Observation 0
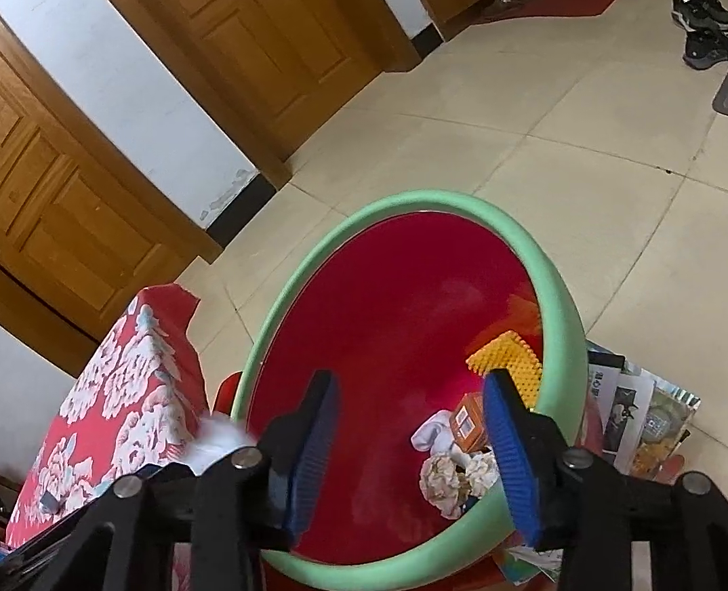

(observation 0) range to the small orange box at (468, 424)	372 mm
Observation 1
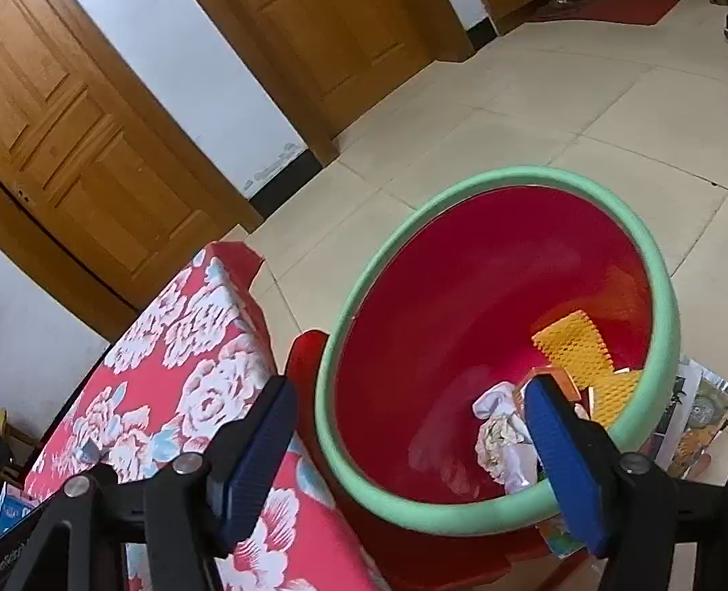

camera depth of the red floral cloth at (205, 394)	311 mm
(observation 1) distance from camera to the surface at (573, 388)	384 mm
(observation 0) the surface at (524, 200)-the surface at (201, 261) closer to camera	The surface at (524, 200)
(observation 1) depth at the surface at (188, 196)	1831 mm
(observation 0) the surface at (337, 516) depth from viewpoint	312 mm
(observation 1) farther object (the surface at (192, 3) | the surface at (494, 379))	The surface at (192, 3)
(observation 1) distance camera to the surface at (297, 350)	397 mm
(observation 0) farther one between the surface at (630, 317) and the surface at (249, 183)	The surface at (249, 183)
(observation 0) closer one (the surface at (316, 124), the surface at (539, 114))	The surface at (539, 114)
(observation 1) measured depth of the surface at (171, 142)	1493 mm
